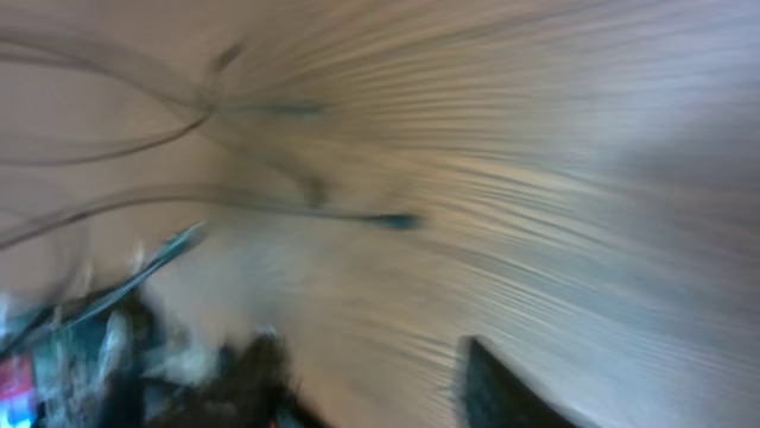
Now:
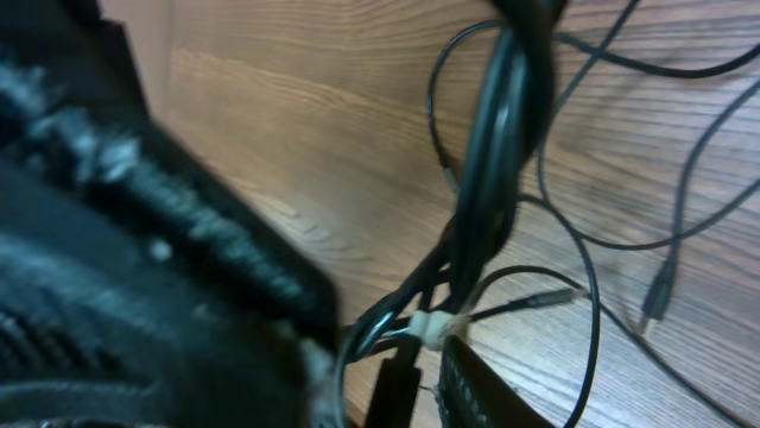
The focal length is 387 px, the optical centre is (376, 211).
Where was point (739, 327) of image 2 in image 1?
[517, 269]
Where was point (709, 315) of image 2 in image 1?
[499, 264]
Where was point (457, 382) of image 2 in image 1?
on the gripper
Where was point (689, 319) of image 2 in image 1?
[489, 270]
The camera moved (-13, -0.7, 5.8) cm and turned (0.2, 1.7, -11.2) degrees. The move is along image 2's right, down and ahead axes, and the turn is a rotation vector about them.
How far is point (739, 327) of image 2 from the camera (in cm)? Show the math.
Match in image 1: (517, 269)
Lens distortion: small
With the camera's turn undone = (517, 269) rotated by (-0.2, -1.7, 11.2) degrees = (490, 295)
Parallax in x = 490 - 739 = -249 px
Pixels from centre = 490 - 376 = 114 px
Depth = (focal length * move right - pixels from centre * move ahead) / parallax = (387 * (-13) - 114 * 5.8) / (-249) = (-5031 - 661.2) / (-249) = -5692.2 / (-249) = 22.9 cm
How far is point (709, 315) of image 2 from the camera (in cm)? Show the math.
Match in image 1: (499, 264)
Lens distortion: small
With the camera's turn undone = (499, 264) rotated by (-0.2, -1.7, 11.2) degrees = (474, 287)
Parallax in x = 474 - 709 = -235 px
Pixels from centre = 474 - 376 = 98 px
Depth = (focal length * move right - pixels from centre * move ahead) / parallax = (387 * (-13) - 98 * 5.8) / (-235) = (-5031 - 568.4) / (-235) = -5599.4 / (-235) = 23.8 cm
